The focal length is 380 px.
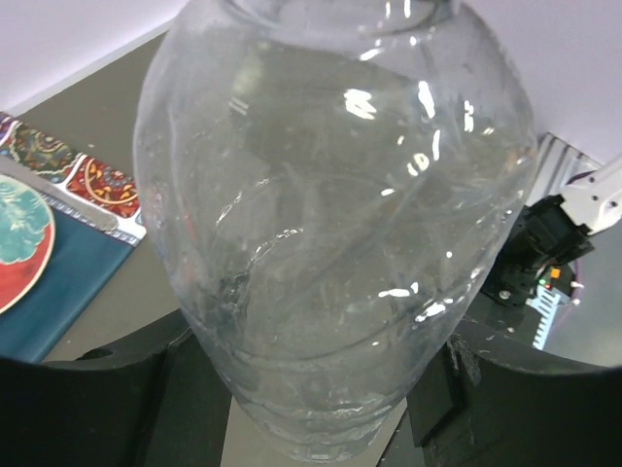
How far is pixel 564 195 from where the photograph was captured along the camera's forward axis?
1.536 ft

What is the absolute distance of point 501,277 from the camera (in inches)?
22.48

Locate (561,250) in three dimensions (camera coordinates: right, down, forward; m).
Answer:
(0.317, 0.021, 0.486)

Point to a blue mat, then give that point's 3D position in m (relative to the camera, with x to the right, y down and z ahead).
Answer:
(58, 302), at (-0.312, 0.083, 0.456)

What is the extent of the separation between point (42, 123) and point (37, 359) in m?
0.362

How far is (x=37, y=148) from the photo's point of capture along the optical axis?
0.547m

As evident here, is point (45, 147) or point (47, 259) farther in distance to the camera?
point (45, 147)

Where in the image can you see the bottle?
(330, 224)

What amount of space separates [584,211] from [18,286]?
68.0 centimetres

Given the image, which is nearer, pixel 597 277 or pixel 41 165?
pixel 41 165

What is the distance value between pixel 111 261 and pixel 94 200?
0.099 metres

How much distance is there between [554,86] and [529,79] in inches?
1.77

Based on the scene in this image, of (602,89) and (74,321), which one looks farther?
(602,89)

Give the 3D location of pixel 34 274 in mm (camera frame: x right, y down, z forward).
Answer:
(-336, 49, 449)

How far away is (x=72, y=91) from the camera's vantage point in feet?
2.016

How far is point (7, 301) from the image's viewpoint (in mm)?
430

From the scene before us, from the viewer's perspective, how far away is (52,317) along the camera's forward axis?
1.467 feet

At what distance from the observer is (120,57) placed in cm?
66.9

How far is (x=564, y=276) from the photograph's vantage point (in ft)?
1.999
